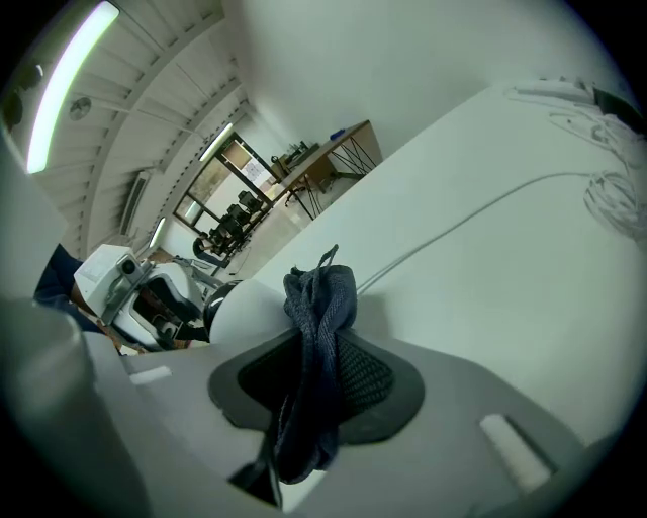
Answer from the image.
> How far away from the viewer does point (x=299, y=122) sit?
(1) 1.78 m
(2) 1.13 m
1
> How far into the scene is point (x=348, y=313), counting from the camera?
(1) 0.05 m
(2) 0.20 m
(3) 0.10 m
3
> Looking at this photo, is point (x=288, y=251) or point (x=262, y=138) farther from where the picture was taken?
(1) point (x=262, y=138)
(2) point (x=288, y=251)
1
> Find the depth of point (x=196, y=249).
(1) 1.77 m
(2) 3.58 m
2
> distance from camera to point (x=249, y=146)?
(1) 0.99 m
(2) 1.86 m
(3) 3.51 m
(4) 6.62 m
3
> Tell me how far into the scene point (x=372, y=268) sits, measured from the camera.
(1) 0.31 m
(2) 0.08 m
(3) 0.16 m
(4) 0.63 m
3
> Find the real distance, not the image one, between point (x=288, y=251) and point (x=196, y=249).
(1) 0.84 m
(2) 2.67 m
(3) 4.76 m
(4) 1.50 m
3
